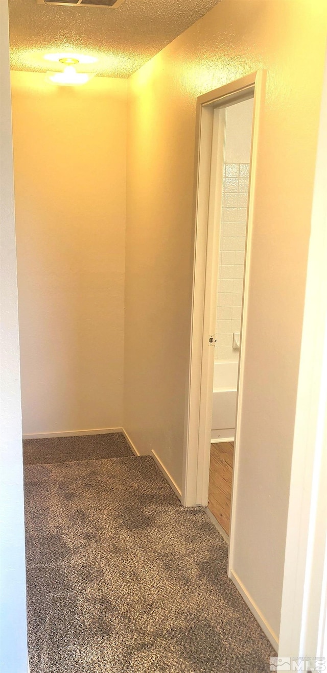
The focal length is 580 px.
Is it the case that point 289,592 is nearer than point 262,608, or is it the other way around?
point 289,592

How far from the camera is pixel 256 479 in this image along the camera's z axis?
2.36 meters

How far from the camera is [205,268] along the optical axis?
3.06 metres

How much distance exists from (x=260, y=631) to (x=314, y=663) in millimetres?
1355

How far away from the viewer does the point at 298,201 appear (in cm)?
196

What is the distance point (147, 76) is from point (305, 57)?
7.45ft

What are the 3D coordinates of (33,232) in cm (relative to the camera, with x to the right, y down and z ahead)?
(-102, -82, 458)

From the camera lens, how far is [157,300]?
3.83m

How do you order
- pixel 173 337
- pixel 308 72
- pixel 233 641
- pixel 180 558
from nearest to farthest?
pixel 308 72 < pixel 233 641 < pixel 180 558 < pixel 173 337

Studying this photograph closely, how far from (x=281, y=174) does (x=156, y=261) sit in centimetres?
182

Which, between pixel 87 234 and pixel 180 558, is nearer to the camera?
pixel 180 558

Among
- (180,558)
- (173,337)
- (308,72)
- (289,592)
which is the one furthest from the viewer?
(173,337)

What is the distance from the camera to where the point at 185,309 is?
10.6 feet

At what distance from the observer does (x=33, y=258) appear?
4.62 meters

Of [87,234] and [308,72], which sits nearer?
[308,72]

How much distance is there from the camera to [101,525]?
3.05m

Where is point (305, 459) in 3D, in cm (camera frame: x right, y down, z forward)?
(26, 22, 106)

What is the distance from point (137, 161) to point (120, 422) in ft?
7.24

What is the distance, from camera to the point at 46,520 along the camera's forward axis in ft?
10.1

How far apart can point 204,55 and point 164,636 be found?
2.61 metres

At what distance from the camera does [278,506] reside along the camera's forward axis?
85.7 inches

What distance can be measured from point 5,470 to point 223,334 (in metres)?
3.34

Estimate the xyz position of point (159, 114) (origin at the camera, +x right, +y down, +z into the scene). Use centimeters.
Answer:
(-3, -140, 366)
